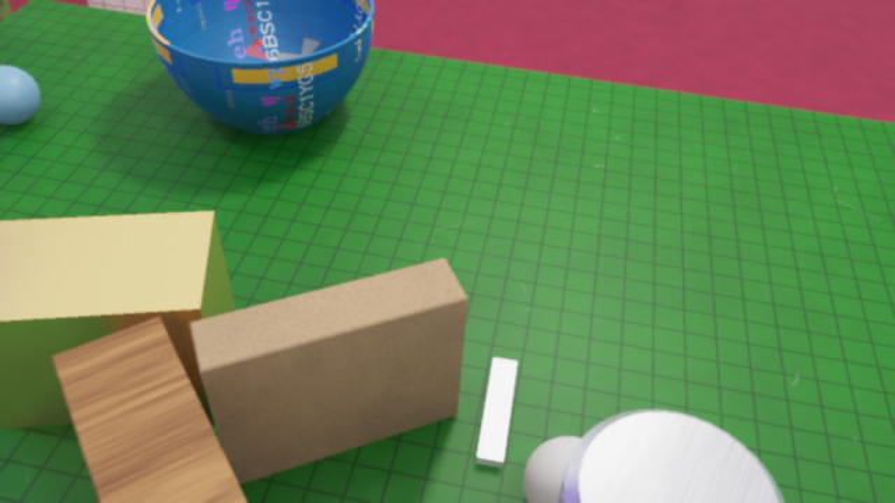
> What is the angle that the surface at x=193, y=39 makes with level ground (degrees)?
66 degrees.
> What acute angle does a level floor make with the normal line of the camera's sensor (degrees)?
44 degrees.
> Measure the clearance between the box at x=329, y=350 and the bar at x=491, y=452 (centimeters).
1.3 centimeters.
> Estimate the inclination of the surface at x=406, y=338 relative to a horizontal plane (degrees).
90 degrees.
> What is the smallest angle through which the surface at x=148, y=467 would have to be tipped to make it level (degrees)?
0 degrees.
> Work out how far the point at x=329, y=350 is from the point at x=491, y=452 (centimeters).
10.2 centimeters.
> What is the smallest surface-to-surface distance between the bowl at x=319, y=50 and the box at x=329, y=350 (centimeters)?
19.9 centimeters.
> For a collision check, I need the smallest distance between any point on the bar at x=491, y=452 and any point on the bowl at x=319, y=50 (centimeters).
21.5 centimeters.
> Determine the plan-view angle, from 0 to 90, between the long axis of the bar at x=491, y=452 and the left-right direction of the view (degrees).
80 degrees.
